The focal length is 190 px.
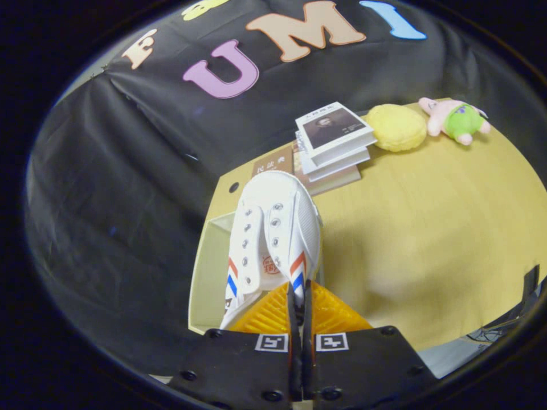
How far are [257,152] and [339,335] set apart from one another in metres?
0.986

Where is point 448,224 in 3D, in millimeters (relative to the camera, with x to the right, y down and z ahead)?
(337, 39, 244)

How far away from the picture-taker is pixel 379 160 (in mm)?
427

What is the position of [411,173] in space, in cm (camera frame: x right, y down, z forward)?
(32.2, -9.0, 35.2)

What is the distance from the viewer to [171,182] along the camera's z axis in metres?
0.897

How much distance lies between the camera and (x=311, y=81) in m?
0.586

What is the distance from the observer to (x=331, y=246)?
38.3cm

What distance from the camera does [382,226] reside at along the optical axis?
336mm

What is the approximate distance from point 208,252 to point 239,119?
2.339 feet

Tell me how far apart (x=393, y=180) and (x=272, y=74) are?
0.658m

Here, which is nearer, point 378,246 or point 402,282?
point 402,282

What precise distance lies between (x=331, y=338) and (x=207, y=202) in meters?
1.061

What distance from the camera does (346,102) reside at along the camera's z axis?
25.10 inches

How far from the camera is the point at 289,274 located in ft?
0.429

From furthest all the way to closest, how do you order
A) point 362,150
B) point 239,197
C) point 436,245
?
1. point 239,197
2. point 362,150
3. point 436,245

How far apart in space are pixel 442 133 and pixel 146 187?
1.206 metres

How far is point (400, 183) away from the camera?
1.177ft

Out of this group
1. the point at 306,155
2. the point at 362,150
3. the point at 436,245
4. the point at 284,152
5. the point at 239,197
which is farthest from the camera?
the point at 239,197

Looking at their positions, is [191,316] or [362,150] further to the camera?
[362,150]

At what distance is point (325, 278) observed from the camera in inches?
13.67

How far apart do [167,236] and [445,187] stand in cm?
106.2

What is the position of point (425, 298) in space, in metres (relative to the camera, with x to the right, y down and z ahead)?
(0.257, 0.187, 0.203)

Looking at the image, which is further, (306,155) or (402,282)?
(306,155)
